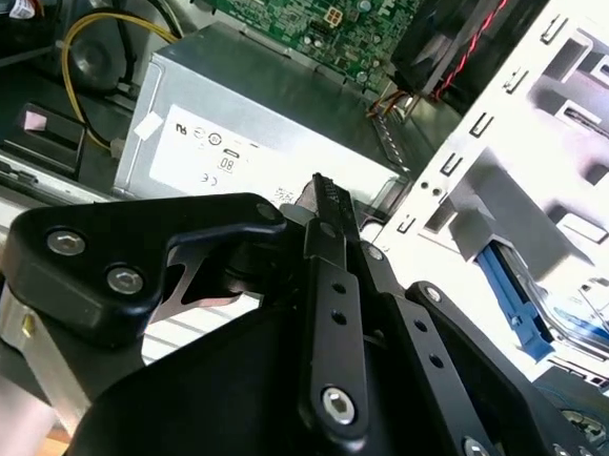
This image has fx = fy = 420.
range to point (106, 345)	2.9 inches
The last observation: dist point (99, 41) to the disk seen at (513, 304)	15.0 inches
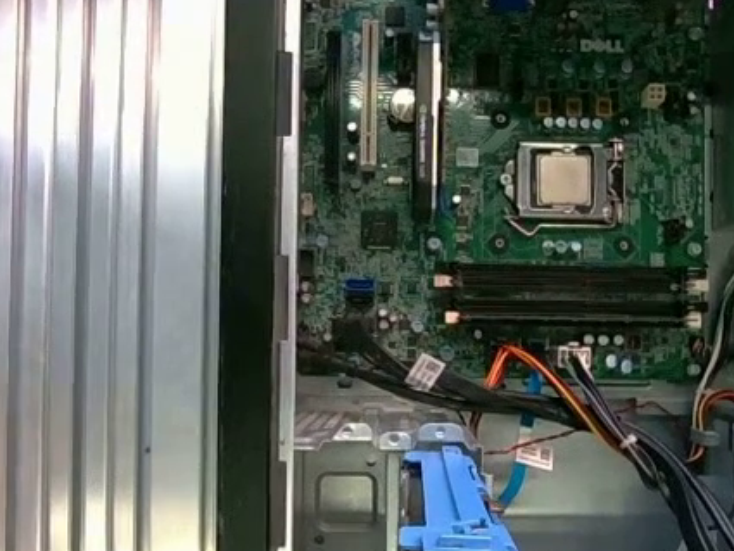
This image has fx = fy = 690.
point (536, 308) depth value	15.4 inches
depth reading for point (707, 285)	15.0 inches
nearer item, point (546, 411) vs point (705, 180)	point (546, 411)
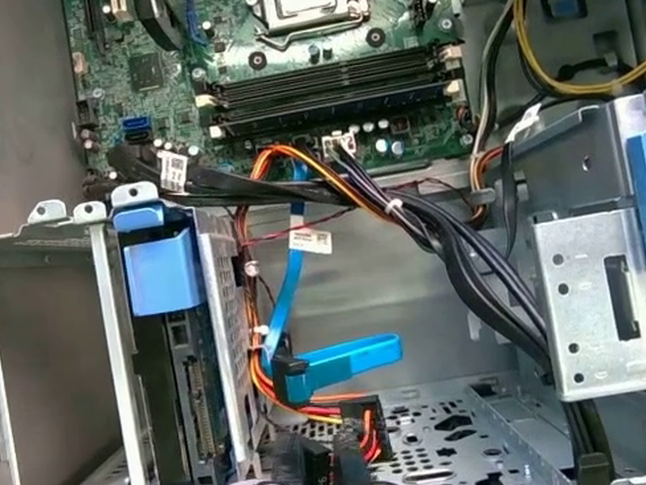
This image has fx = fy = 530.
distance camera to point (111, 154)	11.3 inches
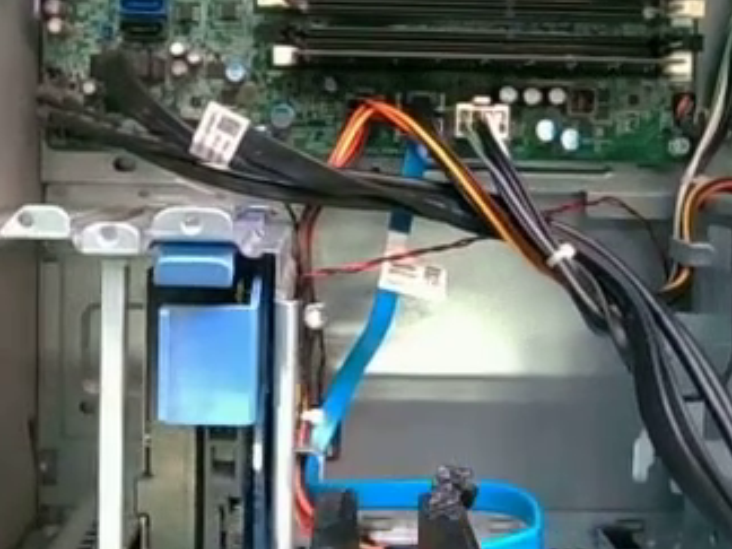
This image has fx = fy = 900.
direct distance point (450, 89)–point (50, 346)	7.2 inches
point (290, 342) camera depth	8.2 inches
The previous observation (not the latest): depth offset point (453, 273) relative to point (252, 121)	-2.7 inches
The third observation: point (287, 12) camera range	12.8 inches
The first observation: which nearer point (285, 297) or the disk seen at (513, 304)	point (285, 297)
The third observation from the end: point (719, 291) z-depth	15.9 inches
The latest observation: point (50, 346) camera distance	13.7 inches
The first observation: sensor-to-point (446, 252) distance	17.0 inches
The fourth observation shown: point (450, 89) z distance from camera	12.8 inches
